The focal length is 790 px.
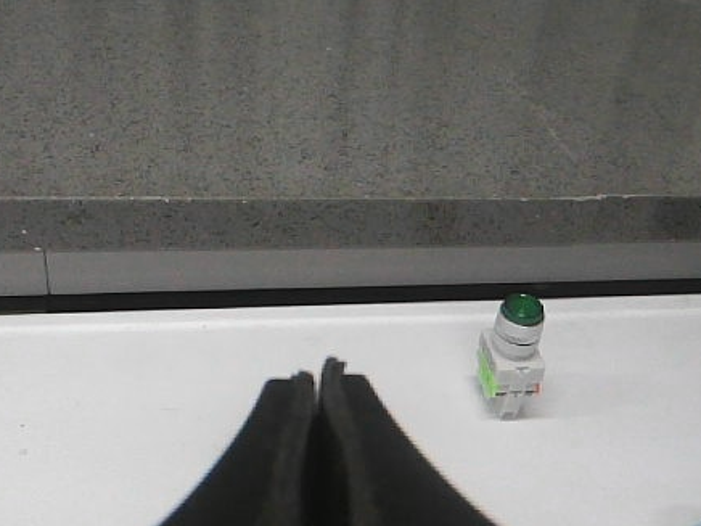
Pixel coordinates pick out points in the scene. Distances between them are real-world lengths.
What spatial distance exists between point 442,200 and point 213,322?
177 mm

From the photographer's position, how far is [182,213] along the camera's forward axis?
0.491 metres

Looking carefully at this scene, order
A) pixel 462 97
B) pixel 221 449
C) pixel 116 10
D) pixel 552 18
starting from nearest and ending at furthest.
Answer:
pixel 221 449 → pixel 462 97 → pixel 116 10 → pixel 552 18

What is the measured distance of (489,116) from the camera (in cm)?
61.9

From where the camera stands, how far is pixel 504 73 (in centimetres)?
69.0

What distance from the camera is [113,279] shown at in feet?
1.741

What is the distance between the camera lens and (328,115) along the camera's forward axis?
59.5 cm

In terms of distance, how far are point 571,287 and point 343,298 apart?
0.581 feet

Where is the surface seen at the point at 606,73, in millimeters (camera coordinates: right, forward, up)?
(227, 712, 169)

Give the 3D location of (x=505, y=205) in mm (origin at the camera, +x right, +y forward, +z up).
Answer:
(103, 529, 39)

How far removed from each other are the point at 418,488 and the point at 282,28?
0.688 m

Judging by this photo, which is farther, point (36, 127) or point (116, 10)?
point (116, 10)

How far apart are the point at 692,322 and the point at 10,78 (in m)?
0.540

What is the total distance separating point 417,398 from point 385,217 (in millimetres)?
118

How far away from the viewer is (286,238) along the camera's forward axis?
0.518 m

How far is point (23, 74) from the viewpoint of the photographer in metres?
0.595

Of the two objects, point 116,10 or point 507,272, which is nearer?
point 507,272

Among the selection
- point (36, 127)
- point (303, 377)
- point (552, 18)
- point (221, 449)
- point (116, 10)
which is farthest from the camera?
point (552, 18)

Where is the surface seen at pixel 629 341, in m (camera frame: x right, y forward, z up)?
(0.196, 0.570, -0.055)

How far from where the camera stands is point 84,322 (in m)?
0.526

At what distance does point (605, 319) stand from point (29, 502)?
403 mm

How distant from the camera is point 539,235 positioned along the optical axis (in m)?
0.551

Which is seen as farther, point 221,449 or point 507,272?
point 507,272
